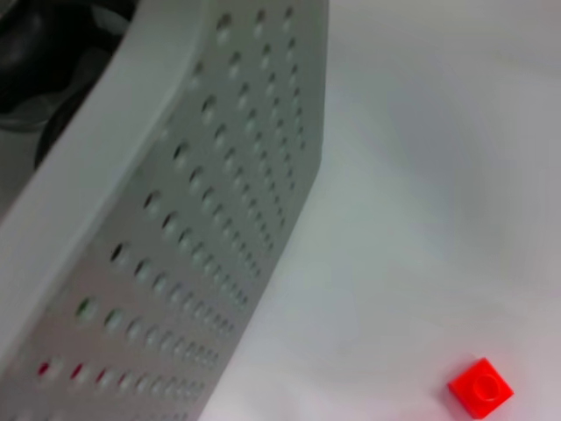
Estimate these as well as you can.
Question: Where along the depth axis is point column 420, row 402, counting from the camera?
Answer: I'd estimate 0.198 meters.

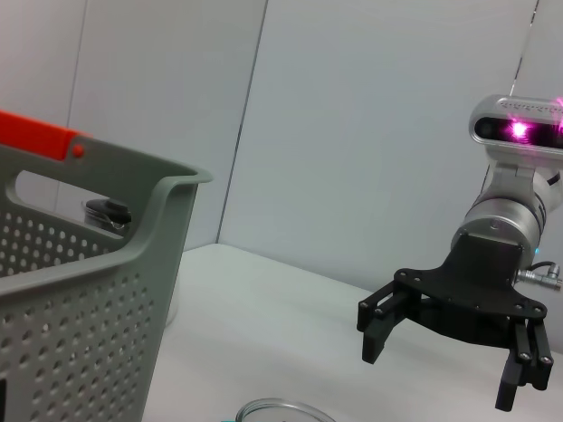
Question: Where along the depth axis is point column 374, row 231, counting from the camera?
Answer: I'd estimate 0.864 meters.

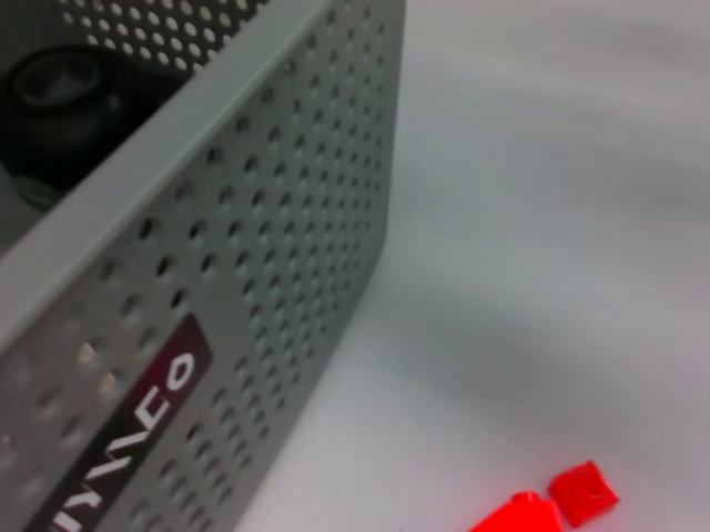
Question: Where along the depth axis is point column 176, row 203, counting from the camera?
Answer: I'd estimate 0.124 meters.

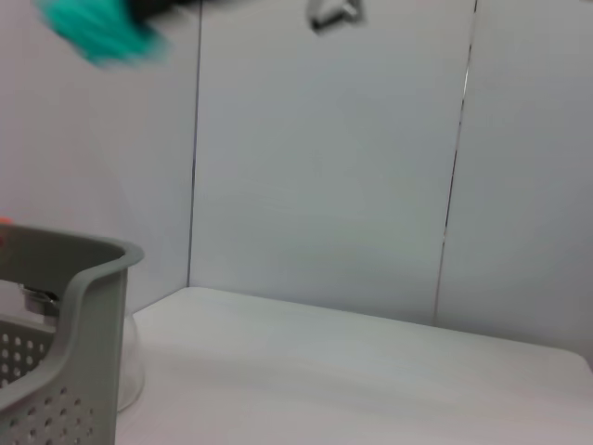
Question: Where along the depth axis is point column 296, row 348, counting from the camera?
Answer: I'd estimate 0.687 meters.

